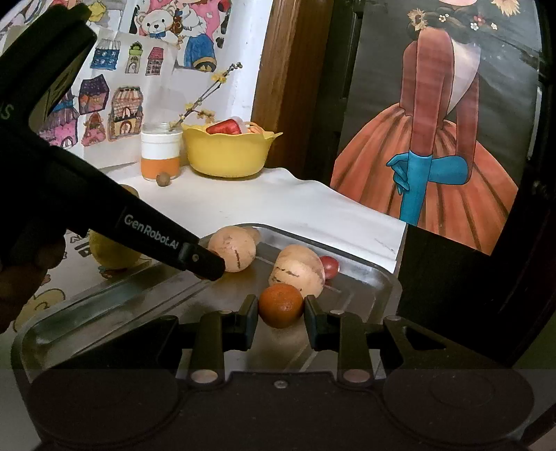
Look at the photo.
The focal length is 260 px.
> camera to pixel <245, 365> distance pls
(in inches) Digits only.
6.0
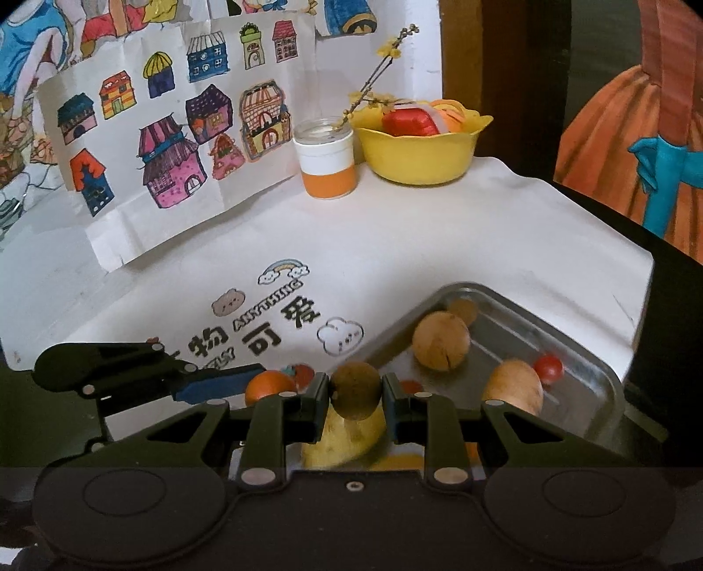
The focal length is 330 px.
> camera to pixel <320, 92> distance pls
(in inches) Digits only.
18.5
